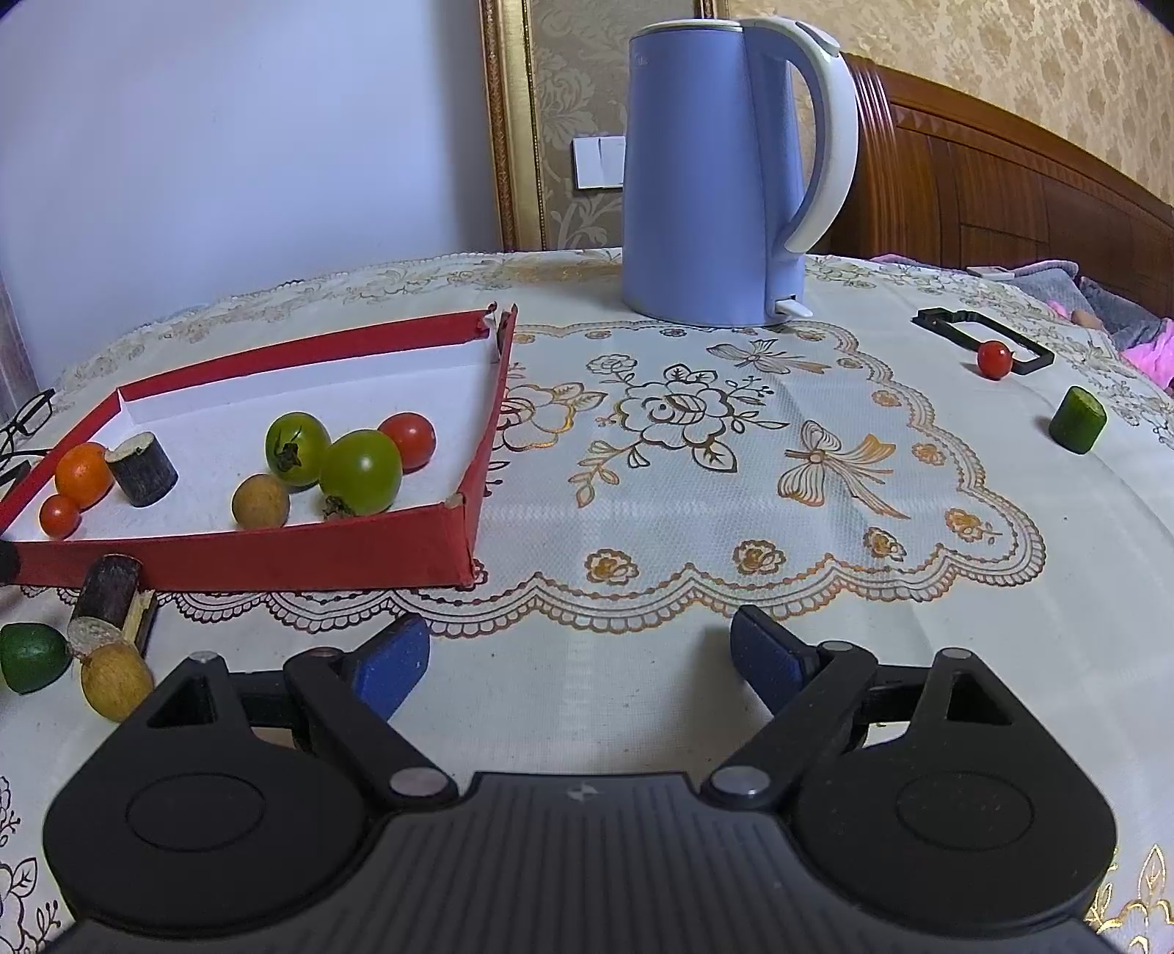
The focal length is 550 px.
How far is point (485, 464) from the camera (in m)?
0.194
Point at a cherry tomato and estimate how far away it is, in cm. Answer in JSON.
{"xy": [360, 468], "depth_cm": 19.9}
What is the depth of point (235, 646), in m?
0.161
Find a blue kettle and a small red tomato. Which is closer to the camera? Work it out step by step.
Blue kettle: at (719, 213), depth ≈ 32.6 cm
Small red tomato: at (413, 435), depth ≈ 22.9 cm
Compare the depths: 22.9 < 32.6
Closer to the camera: small red tomato
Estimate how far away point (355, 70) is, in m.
0.678
